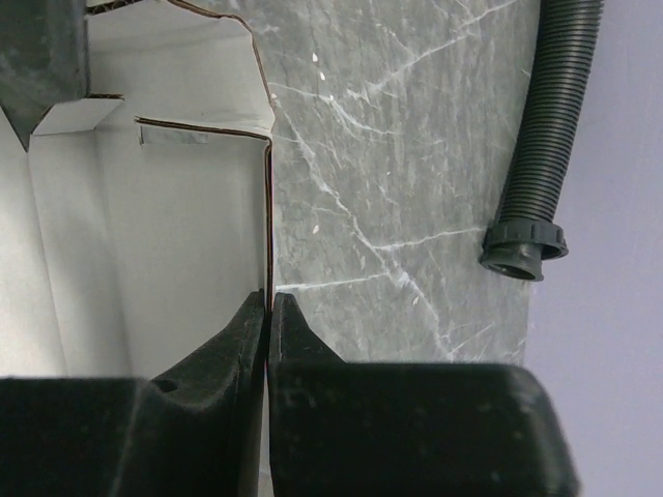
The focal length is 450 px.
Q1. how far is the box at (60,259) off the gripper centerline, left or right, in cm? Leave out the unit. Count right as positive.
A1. -8.0

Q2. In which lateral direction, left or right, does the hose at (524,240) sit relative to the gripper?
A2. right

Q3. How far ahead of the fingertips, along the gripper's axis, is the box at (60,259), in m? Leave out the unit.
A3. 0.022

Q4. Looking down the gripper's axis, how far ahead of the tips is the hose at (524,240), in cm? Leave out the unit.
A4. 17.5

